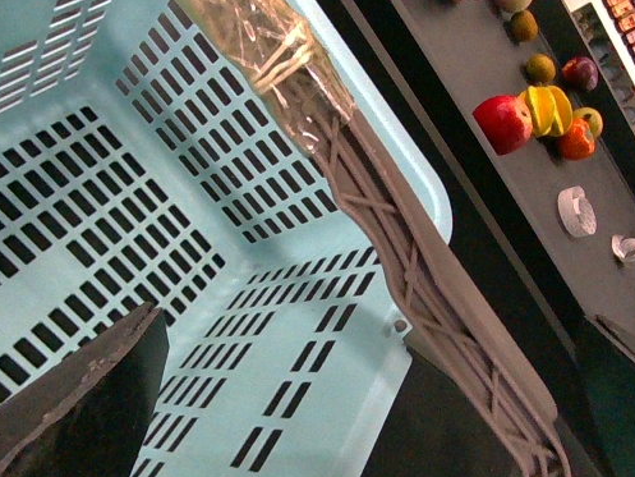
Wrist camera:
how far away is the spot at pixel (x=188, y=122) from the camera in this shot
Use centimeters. 39.9cm
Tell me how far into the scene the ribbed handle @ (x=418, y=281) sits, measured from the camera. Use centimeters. 11.9cm
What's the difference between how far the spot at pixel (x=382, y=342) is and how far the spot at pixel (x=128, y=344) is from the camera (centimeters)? 18.8cm
